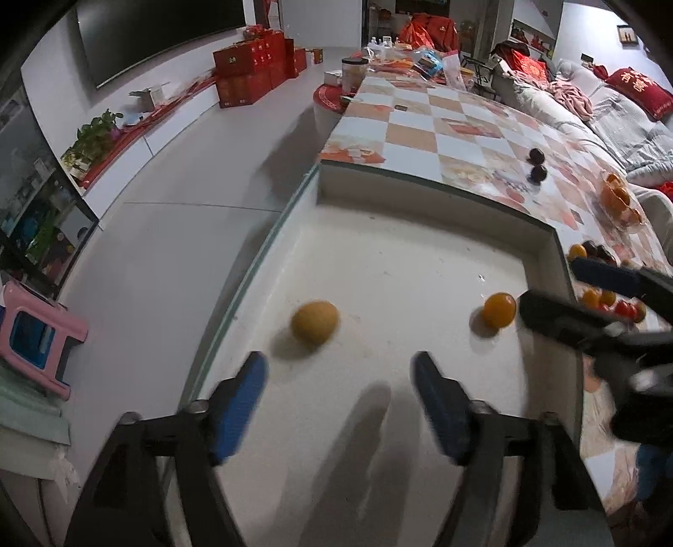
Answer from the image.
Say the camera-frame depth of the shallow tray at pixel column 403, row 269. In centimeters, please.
17.6
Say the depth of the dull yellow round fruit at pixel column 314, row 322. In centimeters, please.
13.1
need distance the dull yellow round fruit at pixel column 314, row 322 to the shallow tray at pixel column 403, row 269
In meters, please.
0.079
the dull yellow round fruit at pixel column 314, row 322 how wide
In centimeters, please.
2.7
